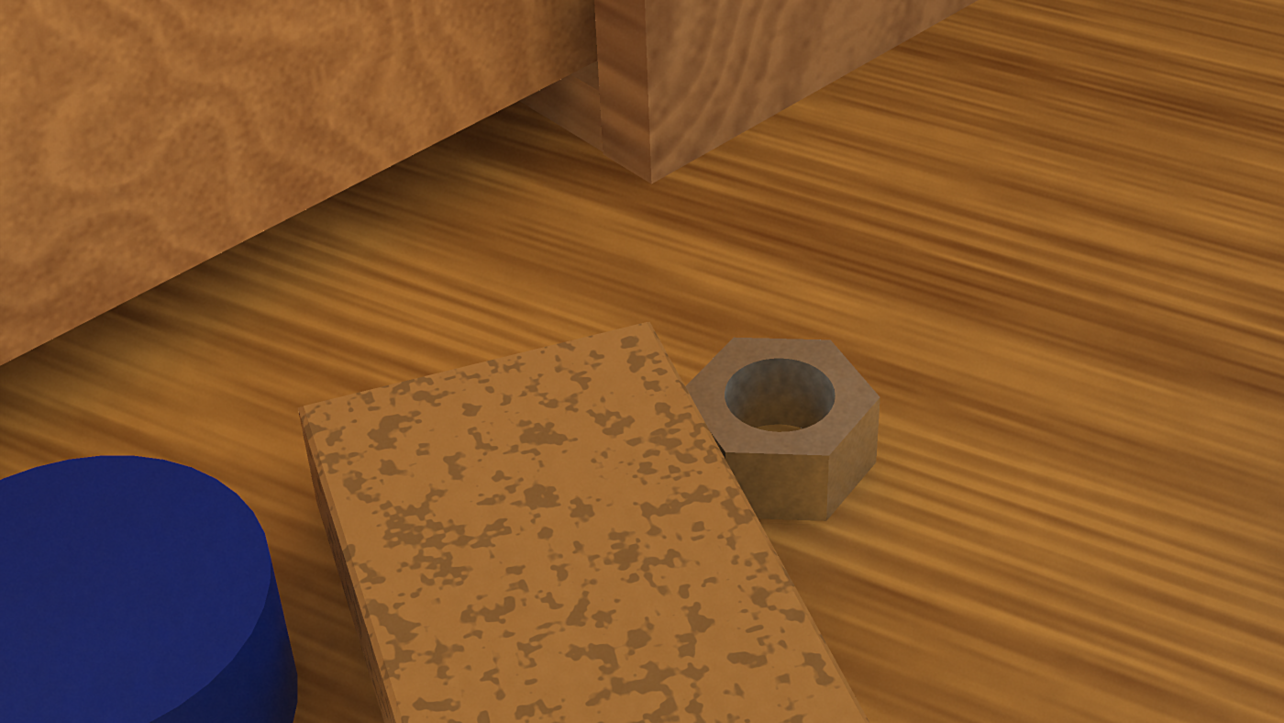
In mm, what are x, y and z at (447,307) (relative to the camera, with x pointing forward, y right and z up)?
(329, -33, 9)

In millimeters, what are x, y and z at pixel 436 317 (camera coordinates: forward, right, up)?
(328, -35, 7)

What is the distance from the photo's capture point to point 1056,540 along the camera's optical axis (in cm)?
28.4

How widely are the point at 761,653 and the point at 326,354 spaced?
110 millimetres

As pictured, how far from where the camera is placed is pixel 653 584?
9.91 inches

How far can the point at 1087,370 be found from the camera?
12.28 inches

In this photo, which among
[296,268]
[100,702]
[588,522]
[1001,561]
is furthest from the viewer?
[296,268]

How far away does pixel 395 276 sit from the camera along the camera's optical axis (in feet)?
1.10

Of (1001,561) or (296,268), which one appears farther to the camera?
(296,268)

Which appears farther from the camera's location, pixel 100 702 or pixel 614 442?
pixel 614 442

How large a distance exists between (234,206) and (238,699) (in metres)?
0.10

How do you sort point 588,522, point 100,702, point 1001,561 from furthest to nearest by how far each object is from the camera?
point 1001,561, point 588,522, point 100,702

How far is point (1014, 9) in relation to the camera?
0.40m

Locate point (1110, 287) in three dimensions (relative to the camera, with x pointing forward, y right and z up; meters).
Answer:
(0.328, 0.079, 0.012)

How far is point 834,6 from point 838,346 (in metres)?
0.08

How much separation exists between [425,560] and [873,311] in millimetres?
102

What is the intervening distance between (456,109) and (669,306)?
0.175 ft

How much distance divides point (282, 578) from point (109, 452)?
0.04 m

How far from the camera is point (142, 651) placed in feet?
0.80

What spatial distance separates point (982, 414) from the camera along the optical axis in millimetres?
305

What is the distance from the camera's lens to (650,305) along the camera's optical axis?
0.33 m

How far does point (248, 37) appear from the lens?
0.30 m
